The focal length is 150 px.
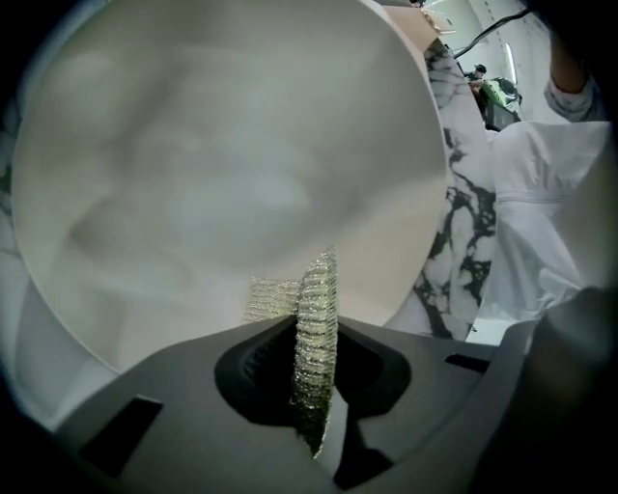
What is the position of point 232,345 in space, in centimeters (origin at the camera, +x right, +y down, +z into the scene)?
(-3.6, 4.9, 5.7)

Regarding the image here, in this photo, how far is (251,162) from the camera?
118 mm

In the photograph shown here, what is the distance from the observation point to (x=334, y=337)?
2.89 inches

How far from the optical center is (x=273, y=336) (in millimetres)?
71

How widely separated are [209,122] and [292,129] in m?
0.07

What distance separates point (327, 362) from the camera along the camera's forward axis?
0.07m

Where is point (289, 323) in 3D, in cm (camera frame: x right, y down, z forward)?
(-1.2, 5.1, 8.6)

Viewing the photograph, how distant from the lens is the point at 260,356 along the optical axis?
0.06 meters

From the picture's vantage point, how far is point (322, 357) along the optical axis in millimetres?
71

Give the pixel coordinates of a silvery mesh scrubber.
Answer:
(315, 329)

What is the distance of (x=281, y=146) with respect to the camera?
0.12 metres

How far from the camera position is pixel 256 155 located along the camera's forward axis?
0.384 feet
